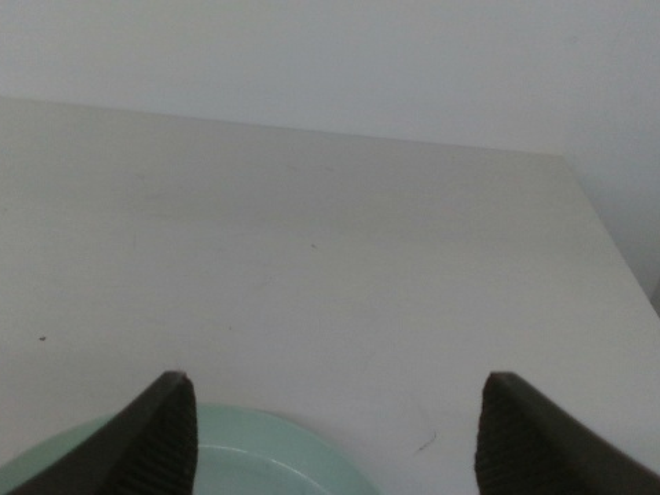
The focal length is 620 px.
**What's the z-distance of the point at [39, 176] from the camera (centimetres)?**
50.0 centimetres

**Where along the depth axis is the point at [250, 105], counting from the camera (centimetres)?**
62.7 centimetres

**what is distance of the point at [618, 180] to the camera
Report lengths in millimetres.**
648 millimetres

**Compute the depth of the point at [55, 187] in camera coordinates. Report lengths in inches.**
19.2 inches

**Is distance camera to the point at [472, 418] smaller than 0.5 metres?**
yes

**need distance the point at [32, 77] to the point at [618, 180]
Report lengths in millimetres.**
605 millimetres

